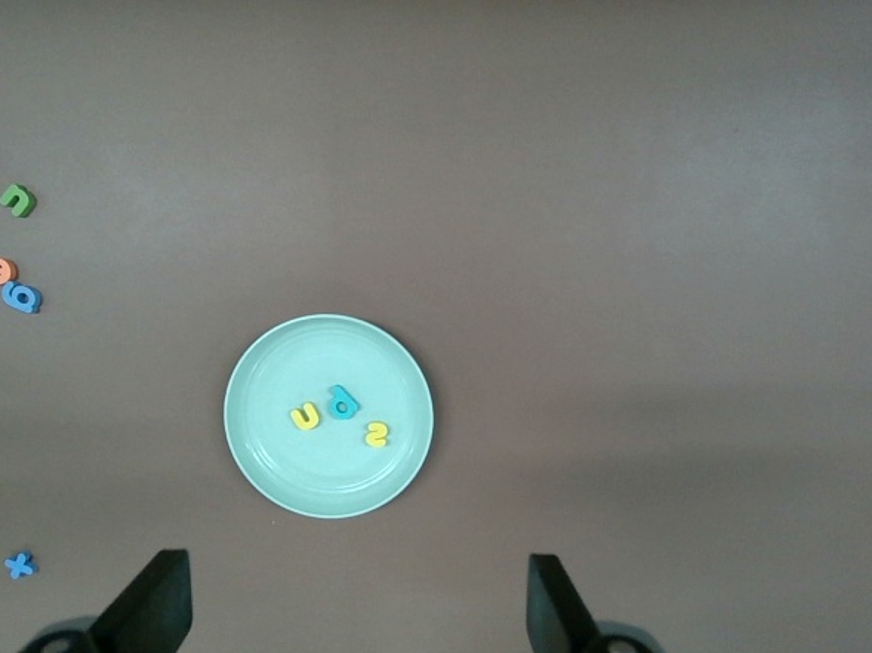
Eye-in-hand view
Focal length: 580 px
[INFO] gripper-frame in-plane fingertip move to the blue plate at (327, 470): 5.9 cm left / 9.9 cm down
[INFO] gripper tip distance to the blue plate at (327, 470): 41.5 cm
